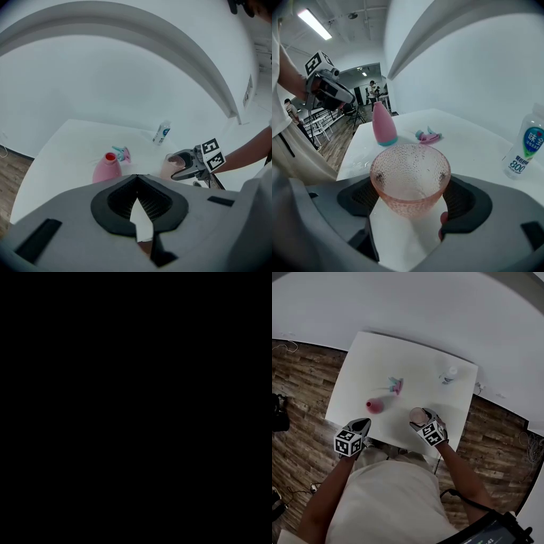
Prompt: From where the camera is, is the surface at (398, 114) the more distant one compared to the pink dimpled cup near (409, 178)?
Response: Yes

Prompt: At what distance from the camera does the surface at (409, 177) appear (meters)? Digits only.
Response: 0.108

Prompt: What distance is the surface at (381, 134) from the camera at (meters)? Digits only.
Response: 0.269

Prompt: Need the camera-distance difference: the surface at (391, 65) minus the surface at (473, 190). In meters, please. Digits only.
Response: 1.318

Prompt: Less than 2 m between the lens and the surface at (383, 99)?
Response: No

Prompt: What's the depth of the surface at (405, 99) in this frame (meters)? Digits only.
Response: 1.668

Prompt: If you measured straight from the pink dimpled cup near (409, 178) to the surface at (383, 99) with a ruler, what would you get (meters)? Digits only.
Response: 4.517

